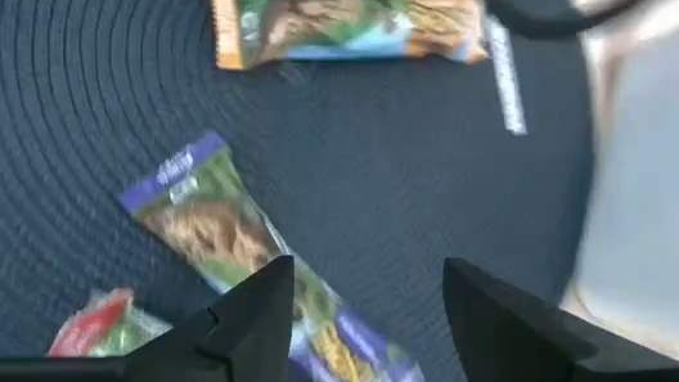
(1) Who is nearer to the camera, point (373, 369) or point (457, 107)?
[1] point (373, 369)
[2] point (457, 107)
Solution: 1
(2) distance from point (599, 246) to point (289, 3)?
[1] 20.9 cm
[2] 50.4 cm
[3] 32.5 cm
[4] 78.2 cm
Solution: 1
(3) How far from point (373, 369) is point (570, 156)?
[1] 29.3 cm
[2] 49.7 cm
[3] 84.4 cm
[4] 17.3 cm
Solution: 4
